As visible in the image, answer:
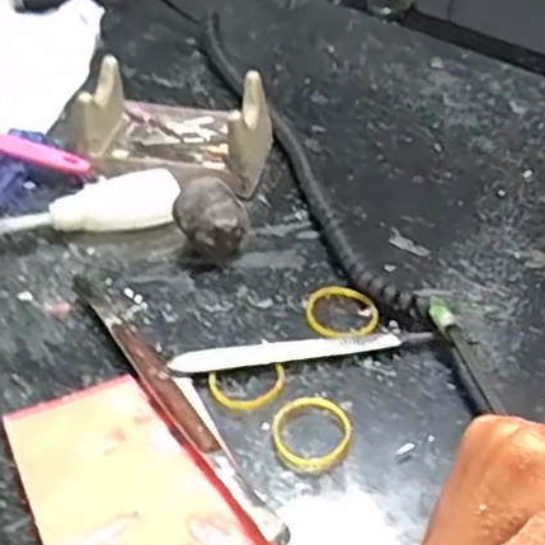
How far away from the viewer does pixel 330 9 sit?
24.26 inches

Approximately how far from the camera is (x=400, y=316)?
0.372 m

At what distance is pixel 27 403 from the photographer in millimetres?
336

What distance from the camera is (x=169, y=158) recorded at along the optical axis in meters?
0.450

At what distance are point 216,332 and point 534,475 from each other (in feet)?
0.742

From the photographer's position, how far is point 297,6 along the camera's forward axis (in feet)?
2.045

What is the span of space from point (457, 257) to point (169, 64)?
0.818 ft

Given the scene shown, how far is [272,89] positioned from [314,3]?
0.133 m

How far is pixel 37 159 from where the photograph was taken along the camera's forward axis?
44.2 centimetres

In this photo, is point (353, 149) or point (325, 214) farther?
point (353, 149)

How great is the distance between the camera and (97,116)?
0.441 m

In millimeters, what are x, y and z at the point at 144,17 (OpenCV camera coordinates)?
(-90, -178, 595)

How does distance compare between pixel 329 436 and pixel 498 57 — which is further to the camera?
pixel 498 57

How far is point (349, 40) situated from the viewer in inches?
22.79

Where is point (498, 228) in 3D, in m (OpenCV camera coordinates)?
(0.120, -0.023, 0.429)

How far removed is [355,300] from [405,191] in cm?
9.3

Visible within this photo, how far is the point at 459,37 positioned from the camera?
22.84 inches

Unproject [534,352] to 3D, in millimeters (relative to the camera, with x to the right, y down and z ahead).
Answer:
(119, 36, 362)

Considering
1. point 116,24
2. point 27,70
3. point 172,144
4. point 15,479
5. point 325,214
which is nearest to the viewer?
point 15,479

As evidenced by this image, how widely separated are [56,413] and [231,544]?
0.311ft

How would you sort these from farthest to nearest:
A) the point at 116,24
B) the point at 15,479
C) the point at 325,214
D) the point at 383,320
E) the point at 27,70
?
the point at 116,24
the point at 27,70
the point at 325,214
the point at 383,320
the point at 15,479

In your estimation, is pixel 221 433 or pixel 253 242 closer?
pixel 221 433

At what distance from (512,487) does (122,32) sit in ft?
1.623
